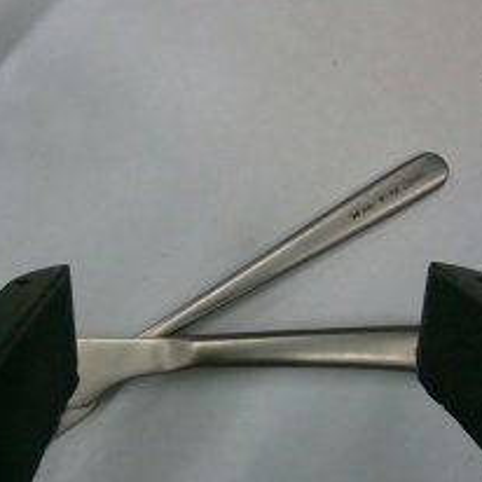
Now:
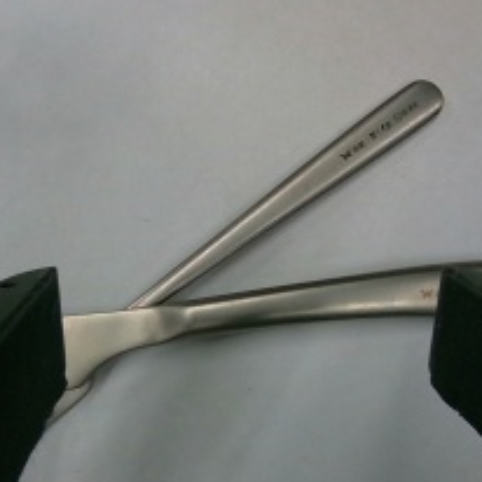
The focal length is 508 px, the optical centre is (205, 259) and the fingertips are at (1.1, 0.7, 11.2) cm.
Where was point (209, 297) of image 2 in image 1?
[215, 334]
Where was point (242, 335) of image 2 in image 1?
[243, 373]
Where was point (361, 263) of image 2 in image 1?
[360, 316]
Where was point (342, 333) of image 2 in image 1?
[337, 380]
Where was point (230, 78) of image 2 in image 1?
[255, 131]
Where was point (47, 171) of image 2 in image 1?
[76, 199]
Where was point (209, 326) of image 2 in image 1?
[214, 361]
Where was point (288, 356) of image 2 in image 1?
[285, 397]
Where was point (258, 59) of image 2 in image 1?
[282, 117]
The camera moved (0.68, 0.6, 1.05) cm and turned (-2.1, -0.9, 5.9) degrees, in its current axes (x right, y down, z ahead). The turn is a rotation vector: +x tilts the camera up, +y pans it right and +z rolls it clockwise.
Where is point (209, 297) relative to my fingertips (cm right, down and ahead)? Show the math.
In image 1: (215, 334)
Lens distortion: small
Corrected for the turn = (215, 334) rotated by (2.1, 0.9, -5.9) degrees = (230, 313)
Parallax in x = 230 - 209 = 21 px
Pixels from centre = 230 - 205 = 25 px
Depth = (focal length * move right - pixels from centre * move ahead) / parallax = (508 * 0.68 - 25 * 1.05) / 21 = (345.44 - 26.25) / 21 = 319.19 / 21 = 15.2 cm
Right of the camera = (x - centre x) * depth / focal length = (209 - 205) * 15.2 / 508 = 0.1 cm
Down from the camera = (y - centre y) * depth / focal length = (297 - 259) * 15.2 / 508 = 1.1 cm
From the fingertips = (right, down, depth) - fingertips = (0.1, 1.1, 15.2) - (1.1, 0.7, 11.2) = (-1.0, 0.4, 4.0) cm
Would closing now pinch that exact spot? no
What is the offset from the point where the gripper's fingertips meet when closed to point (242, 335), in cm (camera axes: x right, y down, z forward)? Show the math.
In image 1: (243, 373)
Lens distortion: small
Corrected for the turn = (243, 373) rotated by (2.1, 0.9, -5.9) degrees = (261, 349)
Parallax in x = 261 - 242 = 19 px
Pixels from centre = 261 - 205 = 56 px
Depth = (focal length * move right - pixels from centre * move ahead) / parallax = (508 * 0.68 - 56 * 1.05) / 19 = (345.44 - 58.8) / 19 = 286.64 / 19 = 15.1 cm
Right of the camera = (x - centre x) * depth / focal length = (242 - 205) * 15.1 / 508 = 1.1 cm
Down from the camera = (y - centre y) * depth / focal length = (335 - 259) * 15.1 / 508 = 2.3 cm
From the fingertips = (right, down, depth) - fingertips = (1.1, 2.3, 15.1) - (1.1, 0.7, 11.2) = (0.0, 1.6, 3.9) cm
Would closing now pinch that exact spot? no
